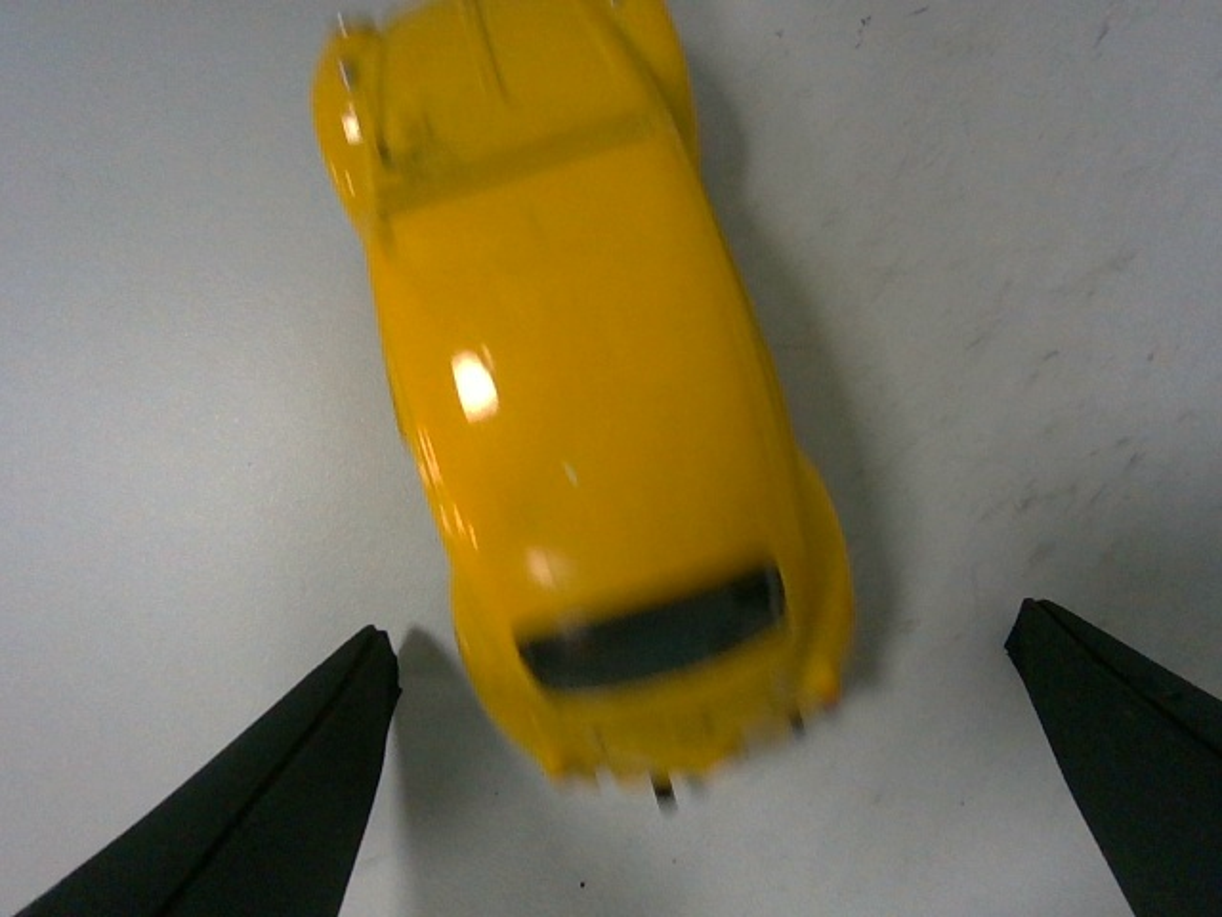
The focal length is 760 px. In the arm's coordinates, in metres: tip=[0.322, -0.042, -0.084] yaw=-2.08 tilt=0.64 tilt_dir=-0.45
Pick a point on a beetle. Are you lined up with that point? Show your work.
Beetle: pixel (592, 421)
Spot straight below the gripper: (671, 638)
Error right in the image ≈ -0.010 m
Error up in the image ≈ 0.023 m
Image right, in the arm's axes = (cos(yaw), sin(yaw)) = (cos(-2.08), sin(-2.08)) = (-0.487, -0.873)
Image up, in the arm's axes = (-sin(yaw), cos(yaw)) = (0.873, -0.487)
Move = error right × image right + error up × image up = -0.010 × (-0.487, -0.873) + 0.023 × (0.873, -0.487) = (0.025, -0.002) m
Goal = tip + move = (0.322, -0.042) + (0.025, -0.002) = (0.347, -0.044) m
Length of the move = √(0.025² + (-0.002)²) = 0.025 m
Lined up (within 0.02 m)? 0.025 ≥ 0.02, so no
